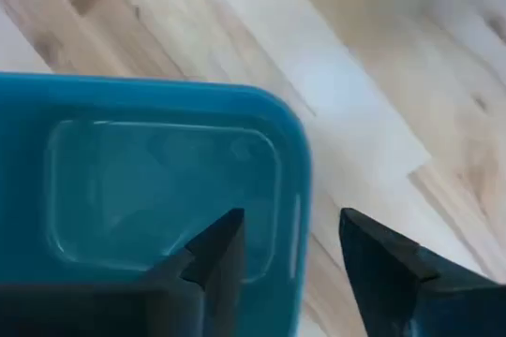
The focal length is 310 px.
Projected onto the approach axis, the distance from the fingertips to the darker teal plastic bin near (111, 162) comes to 4.5 in.
Taken left-right from the claw, the darker teal plastic bin is located 4.8 in left.
